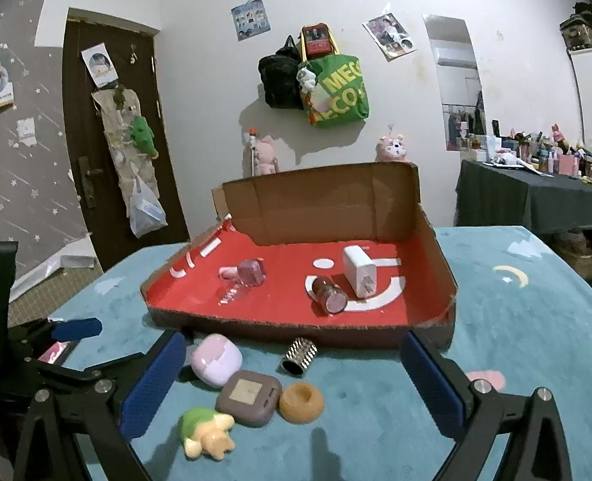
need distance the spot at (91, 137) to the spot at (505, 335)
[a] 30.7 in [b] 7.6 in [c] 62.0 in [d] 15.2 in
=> [c]
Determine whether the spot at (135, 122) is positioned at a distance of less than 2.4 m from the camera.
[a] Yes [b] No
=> [a]
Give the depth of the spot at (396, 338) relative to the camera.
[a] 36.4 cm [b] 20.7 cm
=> [b]
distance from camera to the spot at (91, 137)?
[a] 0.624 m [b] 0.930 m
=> [b]
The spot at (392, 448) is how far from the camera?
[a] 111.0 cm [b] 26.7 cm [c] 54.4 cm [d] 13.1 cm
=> [d]
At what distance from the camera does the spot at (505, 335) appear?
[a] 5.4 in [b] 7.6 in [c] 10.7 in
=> [b]
